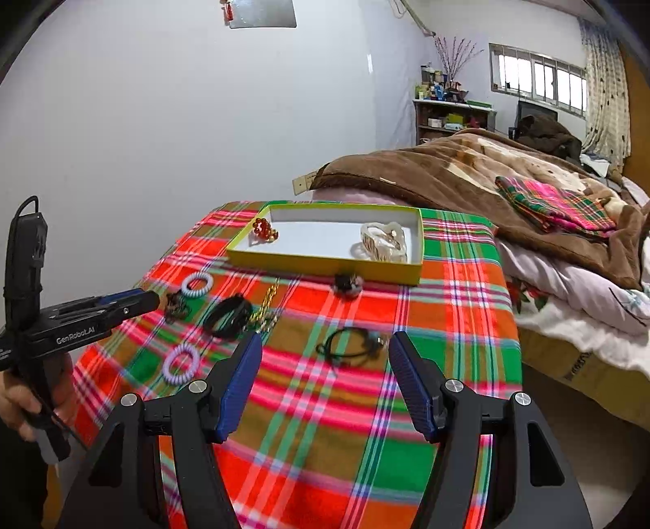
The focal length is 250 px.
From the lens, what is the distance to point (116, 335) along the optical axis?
0.896 ft

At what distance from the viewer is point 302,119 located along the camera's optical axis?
3.802 feet

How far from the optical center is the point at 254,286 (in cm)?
32.8

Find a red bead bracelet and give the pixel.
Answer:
[265,229]

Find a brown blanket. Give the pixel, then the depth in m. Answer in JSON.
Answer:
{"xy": [448, 170], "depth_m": 0.611}

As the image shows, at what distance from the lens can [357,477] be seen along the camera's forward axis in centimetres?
13.7

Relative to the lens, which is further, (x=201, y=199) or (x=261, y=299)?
(x=201, y=199)

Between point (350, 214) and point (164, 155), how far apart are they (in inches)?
31.56

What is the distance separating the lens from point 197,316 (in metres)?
0.30

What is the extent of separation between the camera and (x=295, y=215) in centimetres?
45.5

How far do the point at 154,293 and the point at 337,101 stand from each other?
1.49 m

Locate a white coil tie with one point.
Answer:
[197, 285]

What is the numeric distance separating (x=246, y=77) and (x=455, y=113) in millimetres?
1874

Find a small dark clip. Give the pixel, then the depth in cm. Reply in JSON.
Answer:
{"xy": [347, 283], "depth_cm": 29.4}

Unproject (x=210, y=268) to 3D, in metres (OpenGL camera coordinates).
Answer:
(-0.184, -0.005, -0.375)

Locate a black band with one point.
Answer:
(228, 317)

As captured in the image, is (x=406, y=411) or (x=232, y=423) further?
(x=406, y=411)

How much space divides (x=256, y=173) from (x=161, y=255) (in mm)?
572

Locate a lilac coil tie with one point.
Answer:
(181,363)

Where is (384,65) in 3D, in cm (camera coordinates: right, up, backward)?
(44.5, 149.6, -141.1)

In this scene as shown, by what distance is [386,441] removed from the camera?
0.16m

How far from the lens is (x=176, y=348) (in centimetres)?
24.7

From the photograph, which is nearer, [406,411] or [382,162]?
[406,411]
